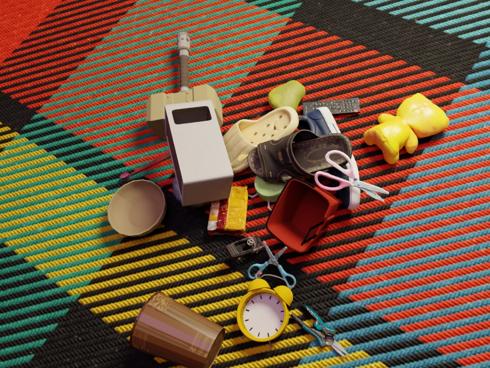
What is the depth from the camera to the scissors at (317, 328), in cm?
104.5
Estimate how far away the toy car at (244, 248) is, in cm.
113.0
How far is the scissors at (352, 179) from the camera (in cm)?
106.3
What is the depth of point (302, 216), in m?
0.987
